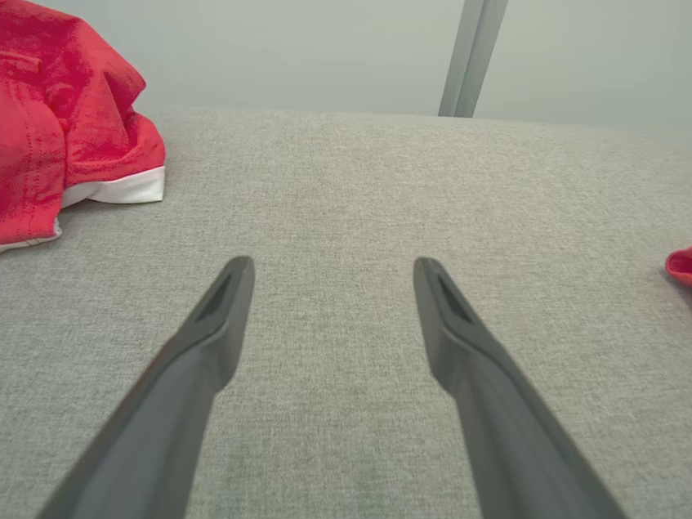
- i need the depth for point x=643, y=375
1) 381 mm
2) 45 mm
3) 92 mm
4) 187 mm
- 4
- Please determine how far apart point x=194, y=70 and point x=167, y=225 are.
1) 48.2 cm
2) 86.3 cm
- 1
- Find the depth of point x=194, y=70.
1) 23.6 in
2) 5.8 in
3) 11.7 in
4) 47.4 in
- 1
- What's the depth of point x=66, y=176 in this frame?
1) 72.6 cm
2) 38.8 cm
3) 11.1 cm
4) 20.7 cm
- 4
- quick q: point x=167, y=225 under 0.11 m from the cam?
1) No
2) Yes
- 1
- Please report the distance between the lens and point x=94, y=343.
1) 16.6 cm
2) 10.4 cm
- 1
